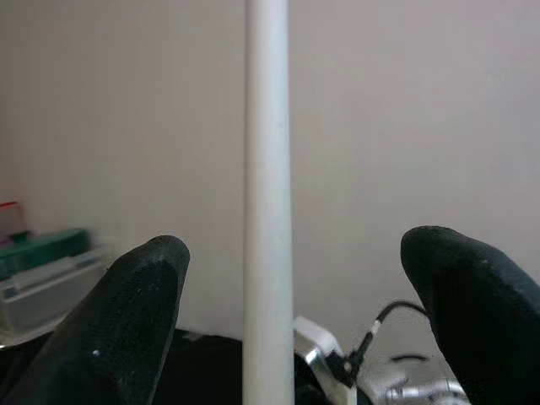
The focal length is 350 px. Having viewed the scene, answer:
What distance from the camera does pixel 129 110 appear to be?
819 millimetres

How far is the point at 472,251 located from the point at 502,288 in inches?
0.45

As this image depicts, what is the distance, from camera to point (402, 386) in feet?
0.99

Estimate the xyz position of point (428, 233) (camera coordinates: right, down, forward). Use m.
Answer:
(0.042, 0.009, 0.093)

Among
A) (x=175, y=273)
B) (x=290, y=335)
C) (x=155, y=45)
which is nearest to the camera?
(x=175, y=273)

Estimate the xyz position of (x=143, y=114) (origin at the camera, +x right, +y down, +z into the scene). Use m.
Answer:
(-0.299, -0.203, 0.807)

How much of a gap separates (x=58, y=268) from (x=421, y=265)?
103.0 cm

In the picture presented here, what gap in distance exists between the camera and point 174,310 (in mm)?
85

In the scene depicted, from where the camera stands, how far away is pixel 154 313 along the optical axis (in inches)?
2.91

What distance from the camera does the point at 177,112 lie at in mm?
775

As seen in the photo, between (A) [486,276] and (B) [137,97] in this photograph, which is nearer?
(A) [486,276]

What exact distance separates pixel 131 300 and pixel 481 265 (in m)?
0.07

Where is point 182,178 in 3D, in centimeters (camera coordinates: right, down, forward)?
(-20.5, -5.2, 79.5)

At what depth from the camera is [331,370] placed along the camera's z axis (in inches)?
9.53

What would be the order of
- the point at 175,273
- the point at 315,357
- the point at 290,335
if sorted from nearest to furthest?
the point at 175,273
the point at 290,335
the point at 315,357

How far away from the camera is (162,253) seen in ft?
0.27

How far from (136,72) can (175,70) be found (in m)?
0.10

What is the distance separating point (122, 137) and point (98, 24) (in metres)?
0.27

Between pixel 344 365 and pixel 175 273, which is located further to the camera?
pixel 344 365

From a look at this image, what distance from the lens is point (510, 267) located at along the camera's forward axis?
6.8cm

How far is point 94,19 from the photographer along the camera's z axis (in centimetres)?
81.6

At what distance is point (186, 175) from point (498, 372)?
0.77 m

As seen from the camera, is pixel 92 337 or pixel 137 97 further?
pixel 137 97
